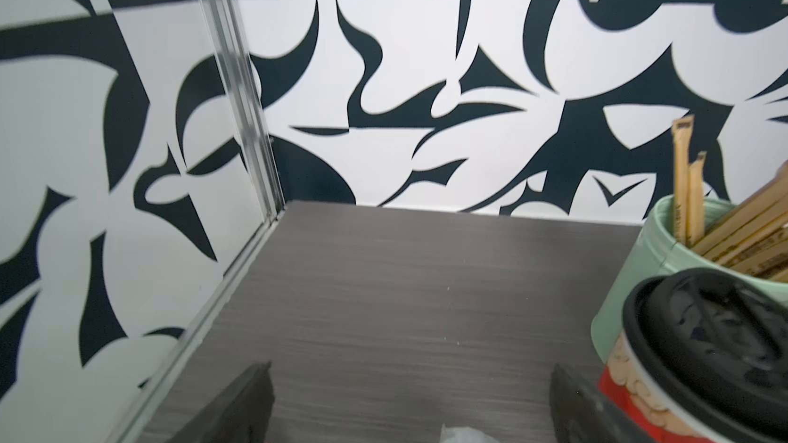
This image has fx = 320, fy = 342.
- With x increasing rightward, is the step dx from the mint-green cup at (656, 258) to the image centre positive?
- No
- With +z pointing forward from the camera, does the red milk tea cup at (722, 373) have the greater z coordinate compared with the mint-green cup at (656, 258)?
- No
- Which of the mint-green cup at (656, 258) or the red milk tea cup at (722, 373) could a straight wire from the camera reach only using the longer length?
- The mint-green cup
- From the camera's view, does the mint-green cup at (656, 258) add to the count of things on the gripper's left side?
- No
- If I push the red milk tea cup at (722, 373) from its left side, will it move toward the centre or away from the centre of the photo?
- Away from the centre
